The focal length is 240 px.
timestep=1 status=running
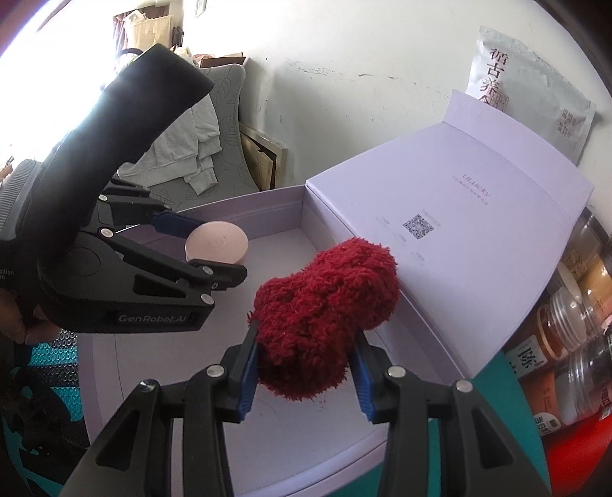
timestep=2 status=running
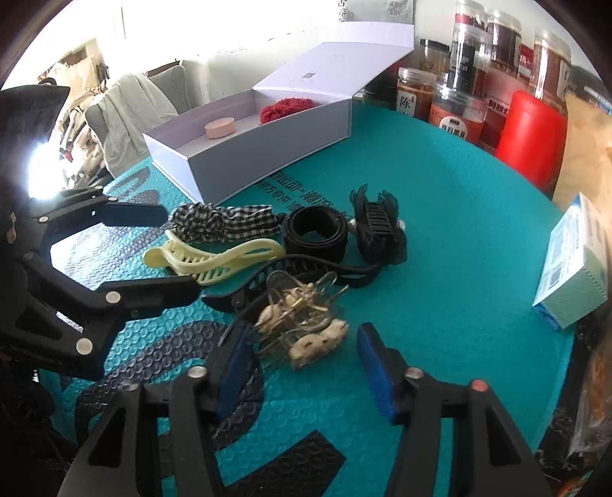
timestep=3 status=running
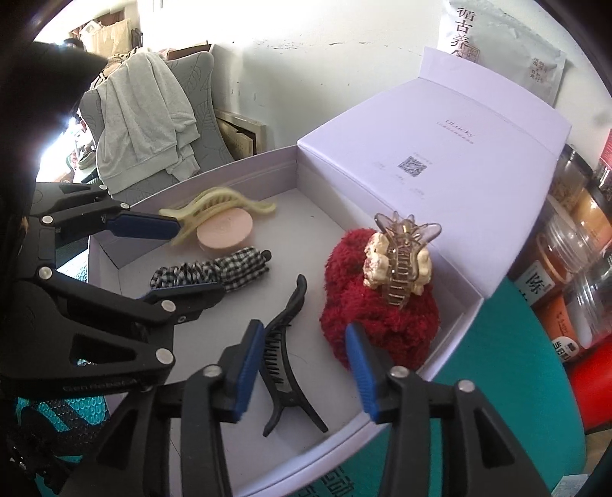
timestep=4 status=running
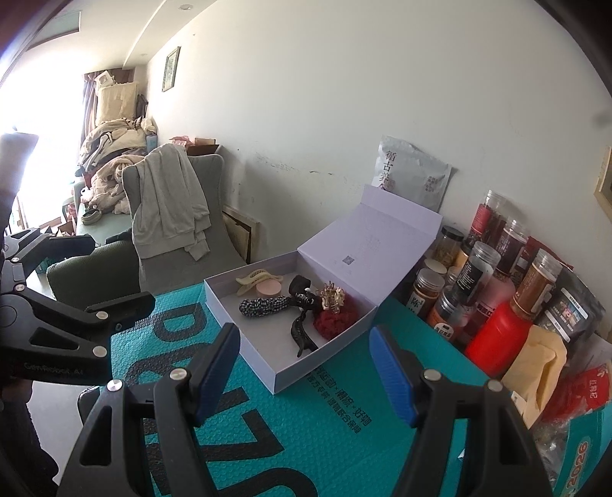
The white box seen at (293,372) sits 28.8 cm from the camera.
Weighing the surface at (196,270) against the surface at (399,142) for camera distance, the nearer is the surface at (399,142).
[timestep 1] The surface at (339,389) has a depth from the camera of 15.5 cm.
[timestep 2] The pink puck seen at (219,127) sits 30.7 cm from the camera.
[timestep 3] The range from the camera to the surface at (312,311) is 17.5 cm.
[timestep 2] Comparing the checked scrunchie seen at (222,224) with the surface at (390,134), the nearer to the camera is the checked scrunchie seen at (222,224).
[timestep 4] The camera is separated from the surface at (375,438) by 23.9 cm.
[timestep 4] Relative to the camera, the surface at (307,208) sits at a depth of 81.6 cm.
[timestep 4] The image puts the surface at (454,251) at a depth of 45.8 cm.
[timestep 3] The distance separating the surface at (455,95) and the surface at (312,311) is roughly 32.4 cm.
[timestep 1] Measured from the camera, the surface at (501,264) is 13.7 cm away.
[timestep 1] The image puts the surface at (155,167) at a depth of 58.6 cm.
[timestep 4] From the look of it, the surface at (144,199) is 71.9 cm from the camera.
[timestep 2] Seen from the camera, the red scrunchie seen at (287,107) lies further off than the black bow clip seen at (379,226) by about 9.8 cm.
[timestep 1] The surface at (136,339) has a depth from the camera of 15.5 cm.
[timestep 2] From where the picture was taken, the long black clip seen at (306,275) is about 13.2 cm away.
